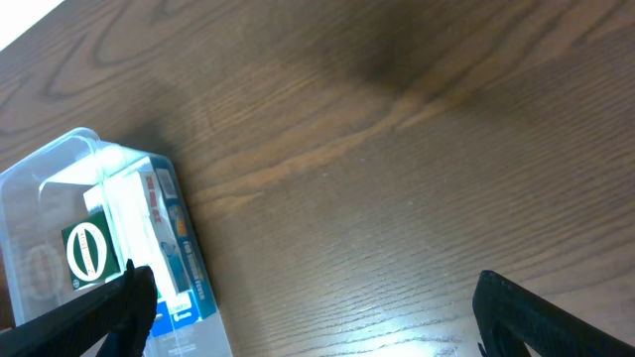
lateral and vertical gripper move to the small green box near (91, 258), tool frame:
Left 8 inches, down 5 inches
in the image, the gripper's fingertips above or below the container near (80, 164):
Below
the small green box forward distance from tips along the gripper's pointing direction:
7 inches
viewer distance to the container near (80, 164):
12 inches
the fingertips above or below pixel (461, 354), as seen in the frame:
Above
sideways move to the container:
Left 9 inches
